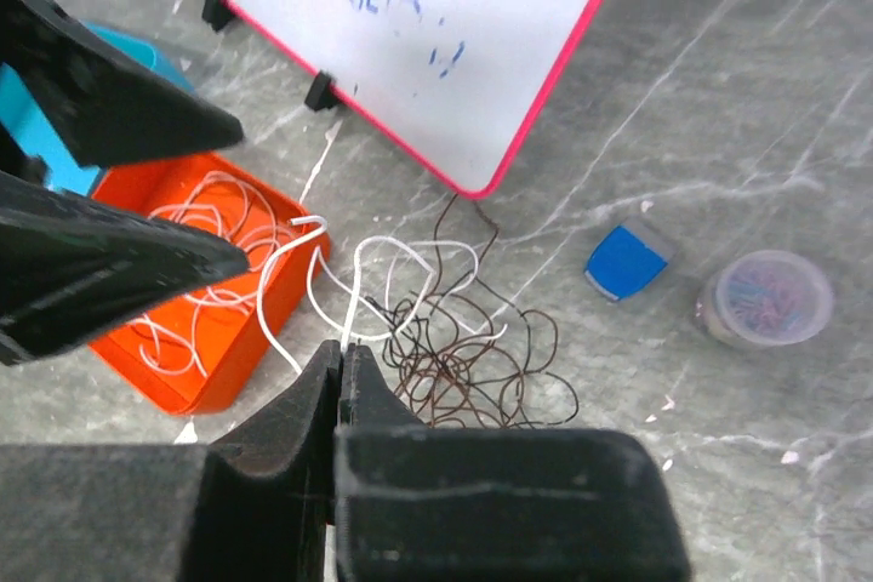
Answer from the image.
- To slide the orange tray at 142,187 toward the centre of the photo, which side of it should I push, right or left?
= left
- After a pan to centre the orange tray at 142,187 that goes twice as far as needed, on which side of centre does the orange tray at 142,187 end up, left or right?
= right
